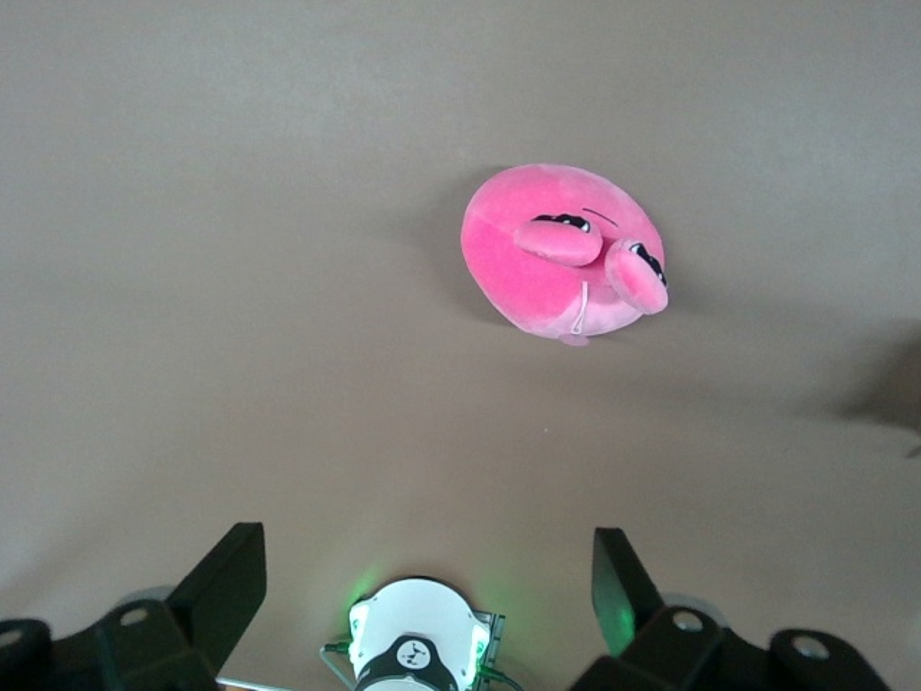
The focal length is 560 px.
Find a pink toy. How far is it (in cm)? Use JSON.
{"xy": [564, 252], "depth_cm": 38.5}
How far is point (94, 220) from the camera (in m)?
0.596
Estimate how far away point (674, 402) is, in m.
0.607
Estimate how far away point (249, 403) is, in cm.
64.8
